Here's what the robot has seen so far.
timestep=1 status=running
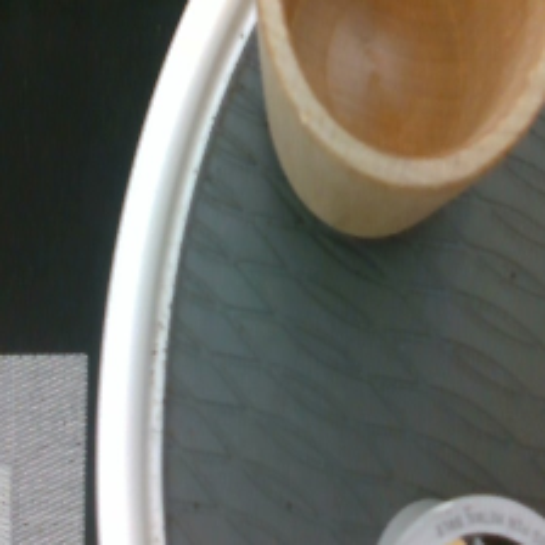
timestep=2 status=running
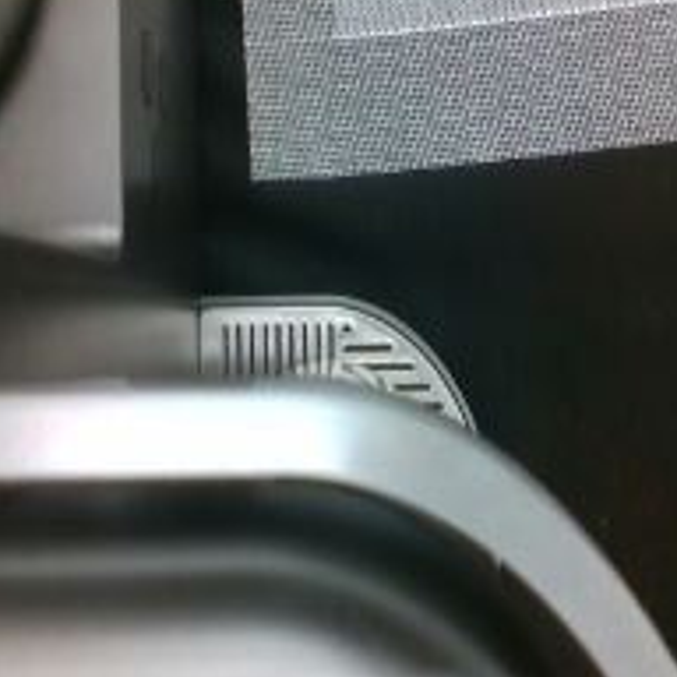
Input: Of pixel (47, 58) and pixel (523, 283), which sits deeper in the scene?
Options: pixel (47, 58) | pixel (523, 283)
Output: pixel (523, 283)
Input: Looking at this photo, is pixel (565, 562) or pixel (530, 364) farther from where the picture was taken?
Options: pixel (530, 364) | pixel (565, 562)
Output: pixel (530, 364)
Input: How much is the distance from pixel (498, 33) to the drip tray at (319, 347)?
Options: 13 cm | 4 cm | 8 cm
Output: 13 cm
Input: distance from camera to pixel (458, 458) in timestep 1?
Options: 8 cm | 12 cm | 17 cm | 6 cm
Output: 17 cm
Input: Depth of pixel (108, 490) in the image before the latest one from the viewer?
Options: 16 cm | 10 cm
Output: 16 cm
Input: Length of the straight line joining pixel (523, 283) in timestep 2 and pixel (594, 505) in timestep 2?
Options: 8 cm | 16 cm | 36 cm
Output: 8 cm
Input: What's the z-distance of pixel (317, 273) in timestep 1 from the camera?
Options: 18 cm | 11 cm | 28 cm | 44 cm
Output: 18 cm
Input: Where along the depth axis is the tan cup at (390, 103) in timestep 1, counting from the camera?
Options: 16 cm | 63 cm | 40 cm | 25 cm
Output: 16 cm
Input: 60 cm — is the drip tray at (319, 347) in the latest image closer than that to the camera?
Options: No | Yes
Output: Yes
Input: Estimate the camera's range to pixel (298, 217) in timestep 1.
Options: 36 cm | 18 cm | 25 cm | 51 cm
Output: 18 cm
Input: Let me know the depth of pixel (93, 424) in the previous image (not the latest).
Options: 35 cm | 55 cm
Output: 35 cm
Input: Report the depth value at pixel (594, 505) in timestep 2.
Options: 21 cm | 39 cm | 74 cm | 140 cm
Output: 39 cm
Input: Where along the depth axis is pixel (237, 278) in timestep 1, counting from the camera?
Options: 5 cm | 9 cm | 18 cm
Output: 18 cm
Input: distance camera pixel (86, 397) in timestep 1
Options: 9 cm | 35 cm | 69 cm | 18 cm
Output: 35 cm
